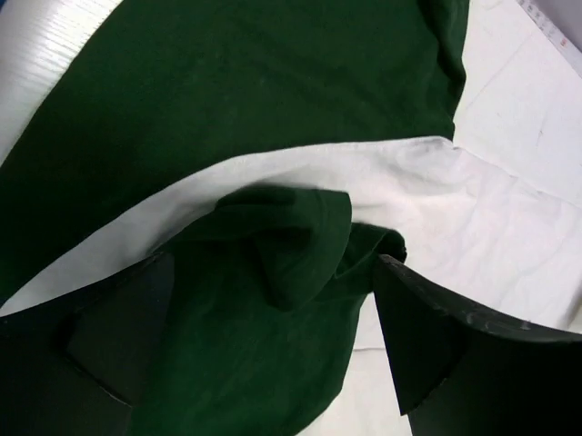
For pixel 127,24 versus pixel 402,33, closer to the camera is pixel 127,24.
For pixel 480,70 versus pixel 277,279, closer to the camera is pixel 277,279.
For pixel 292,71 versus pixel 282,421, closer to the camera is pixel 292,71.
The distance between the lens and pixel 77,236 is 189 millimeters.
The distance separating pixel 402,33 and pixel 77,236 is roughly 243 millimeters.
